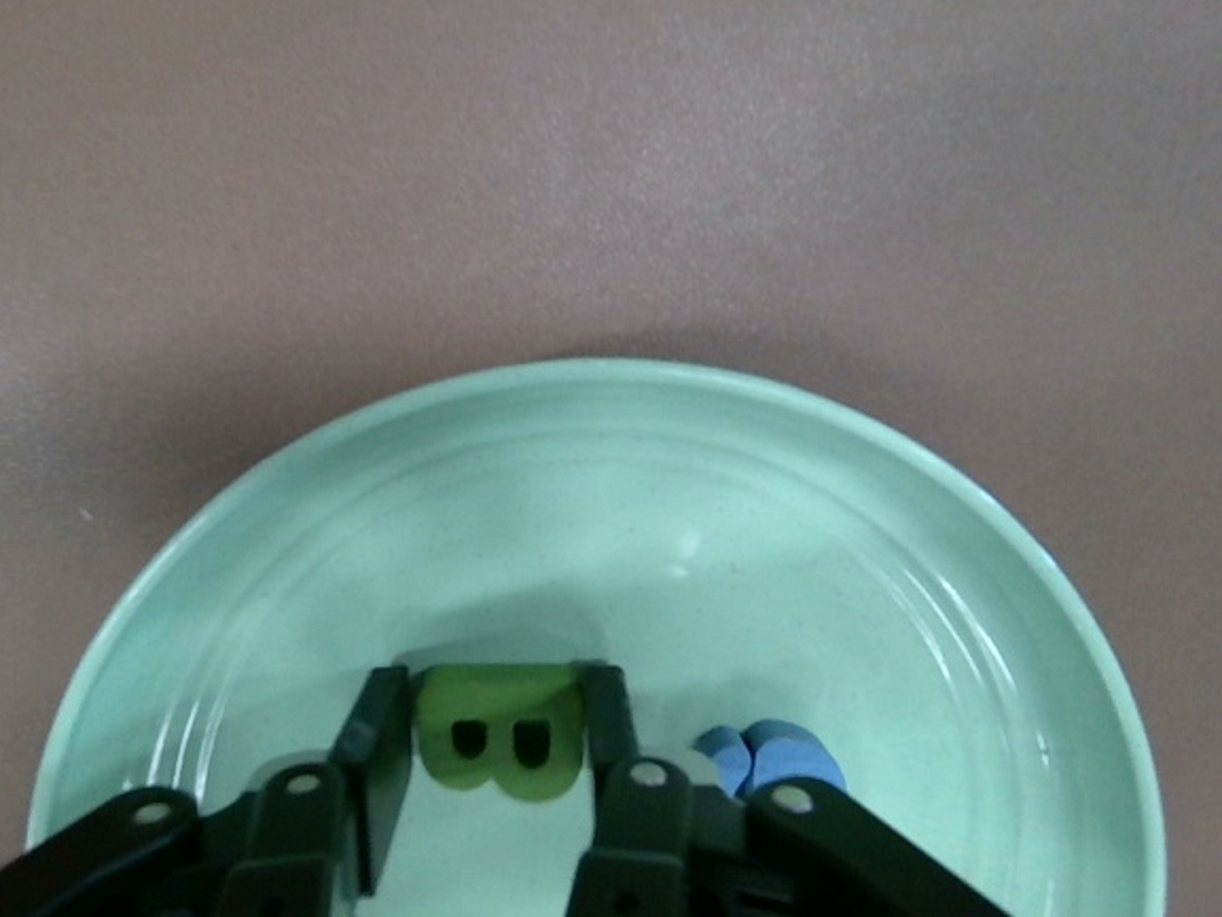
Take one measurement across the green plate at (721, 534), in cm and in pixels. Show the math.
Physical span ≈ 16.0 cm
Edges: (134, 586), (1112, 658)
Span in pixels = √((1112 − 134)² + (658 − 586)²) = 981 px
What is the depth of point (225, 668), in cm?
15.2
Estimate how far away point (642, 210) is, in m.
0.151
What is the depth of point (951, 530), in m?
0.139
